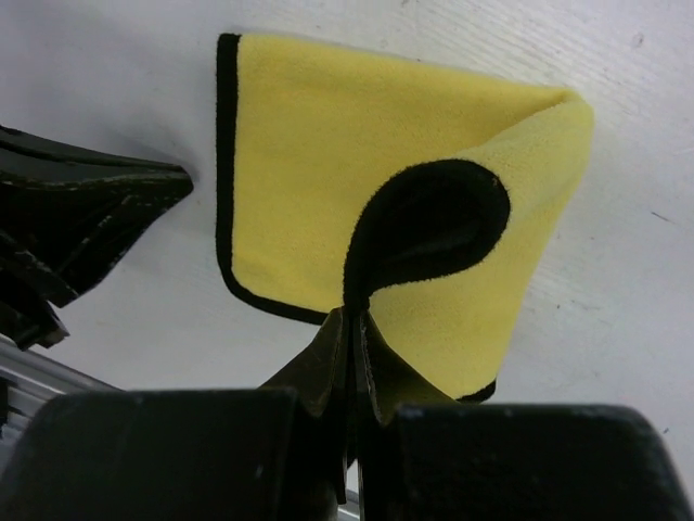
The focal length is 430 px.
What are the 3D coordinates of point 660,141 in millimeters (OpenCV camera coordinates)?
(142, -58, 195)

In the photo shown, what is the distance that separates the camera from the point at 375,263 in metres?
0.146

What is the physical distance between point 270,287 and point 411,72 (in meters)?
0.141

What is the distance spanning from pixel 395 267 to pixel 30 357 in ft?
1.070

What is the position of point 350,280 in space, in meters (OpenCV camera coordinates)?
(-0.002, 0.004, 0.144)

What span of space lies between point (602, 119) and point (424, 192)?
119 mm

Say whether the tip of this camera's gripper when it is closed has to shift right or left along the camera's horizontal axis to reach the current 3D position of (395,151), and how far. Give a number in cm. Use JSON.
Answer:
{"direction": "right", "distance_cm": 2.1}

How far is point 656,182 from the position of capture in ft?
0.666

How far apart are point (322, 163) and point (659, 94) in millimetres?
158

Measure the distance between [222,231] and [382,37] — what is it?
0.443ft

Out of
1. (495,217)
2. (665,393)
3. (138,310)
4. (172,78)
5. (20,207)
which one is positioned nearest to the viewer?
(495,217)

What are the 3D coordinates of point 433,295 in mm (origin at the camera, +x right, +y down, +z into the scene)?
(40, 15, 220)

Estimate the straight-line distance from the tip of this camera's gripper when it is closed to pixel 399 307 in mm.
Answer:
77

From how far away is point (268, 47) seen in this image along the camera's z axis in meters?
0.201

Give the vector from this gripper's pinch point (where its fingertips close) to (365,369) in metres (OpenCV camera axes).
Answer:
(0.004, 0.004, -0.058)

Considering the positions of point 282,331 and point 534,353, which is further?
point 282,331

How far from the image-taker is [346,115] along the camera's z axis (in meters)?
0.210

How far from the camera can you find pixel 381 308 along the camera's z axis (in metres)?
0.222

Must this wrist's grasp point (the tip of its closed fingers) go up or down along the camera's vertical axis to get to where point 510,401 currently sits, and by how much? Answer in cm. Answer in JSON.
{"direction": "down", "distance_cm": 6.7}

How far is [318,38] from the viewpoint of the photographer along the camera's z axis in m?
0.199

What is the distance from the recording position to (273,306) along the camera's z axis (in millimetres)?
265

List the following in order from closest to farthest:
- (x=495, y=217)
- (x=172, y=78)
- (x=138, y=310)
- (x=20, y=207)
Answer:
1. (x=495, y=217)
2. (x=20, y=207)
3. (x=172, y=78)
4. (x=138, y=310)

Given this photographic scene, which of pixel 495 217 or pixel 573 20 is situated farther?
pixel 573 20

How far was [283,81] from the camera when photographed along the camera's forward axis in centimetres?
20.7

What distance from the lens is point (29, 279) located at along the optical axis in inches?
6.70

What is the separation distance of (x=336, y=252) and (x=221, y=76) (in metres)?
0.108
